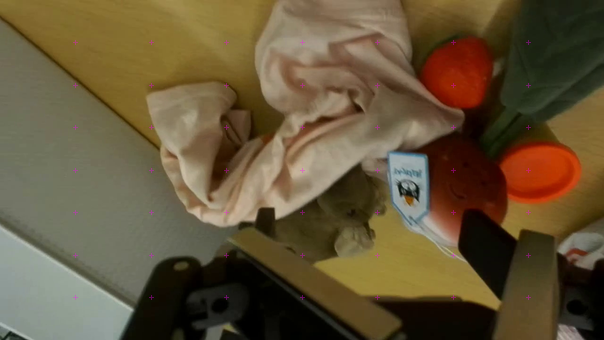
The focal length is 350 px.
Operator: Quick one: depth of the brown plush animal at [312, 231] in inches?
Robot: about 12.1 inches
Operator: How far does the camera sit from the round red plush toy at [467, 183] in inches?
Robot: about 8.5 inches
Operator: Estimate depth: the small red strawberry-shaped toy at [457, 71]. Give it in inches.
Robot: about 8.7 inches
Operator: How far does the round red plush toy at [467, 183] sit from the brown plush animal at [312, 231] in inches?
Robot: about 5.5 inches
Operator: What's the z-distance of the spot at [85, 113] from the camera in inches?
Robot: about 13.8 inches
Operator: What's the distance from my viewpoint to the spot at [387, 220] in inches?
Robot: about 15.2 inches
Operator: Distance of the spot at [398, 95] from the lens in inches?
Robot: about 9.1 inches
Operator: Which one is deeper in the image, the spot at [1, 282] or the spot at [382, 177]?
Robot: the spot at [1, 282]
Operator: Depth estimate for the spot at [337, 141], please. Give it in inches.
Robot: about 8.9 inches
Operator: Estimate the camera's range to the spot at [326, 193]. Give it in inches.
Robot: about 10.2 inches
